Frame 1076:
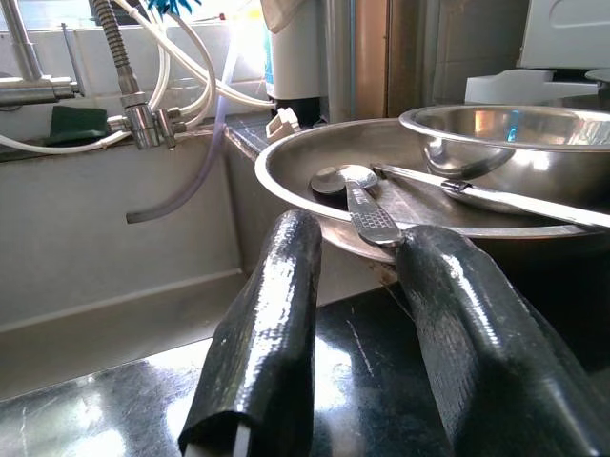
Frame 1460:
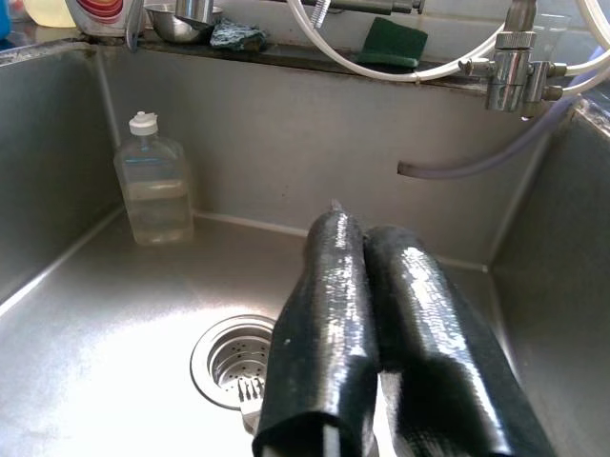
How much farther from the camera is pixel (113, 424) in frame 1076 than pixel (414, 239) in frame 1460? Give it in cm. 2.4 centimeters.
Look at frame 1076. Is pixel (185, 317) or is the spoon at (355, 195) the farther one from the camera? Pixel (185, 317).
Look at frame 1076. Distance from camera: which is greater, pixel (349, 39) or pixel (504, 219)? Pixel (349, 39).
